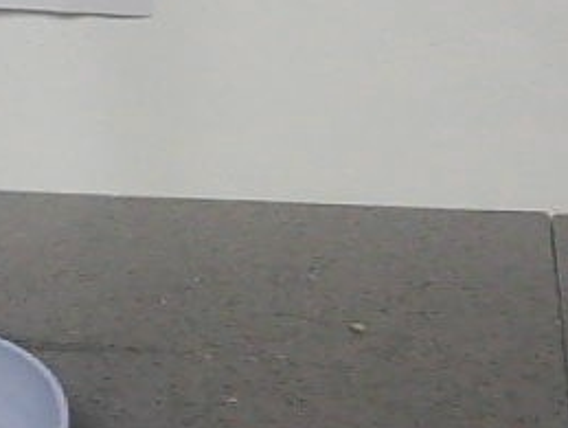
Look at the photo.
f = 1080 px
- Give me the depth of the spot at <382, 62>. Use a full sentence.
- Measured from the camera, the spot at <382, 62> is 63.1 cm away.
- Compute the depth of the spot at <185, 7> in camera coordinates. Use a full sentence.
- The spot at <185, 7> appears at a camera distance of 64.6 cm.
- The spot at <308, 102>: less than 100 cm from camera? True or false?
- true
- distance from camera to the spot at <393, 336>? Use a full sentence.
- The spot at <393, 336> has a depth from the camera of 46.4 cm.
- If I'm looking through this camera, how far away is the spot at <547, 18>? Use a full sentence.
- The depth of the spot at <547, 18> is 60.7 cm.
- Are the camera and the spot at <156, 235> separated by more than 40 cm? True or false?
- true
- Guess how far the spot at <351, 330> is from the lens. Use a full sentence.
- The z-distance from the camera to the spot at <351, 330> is 47.2 cm.
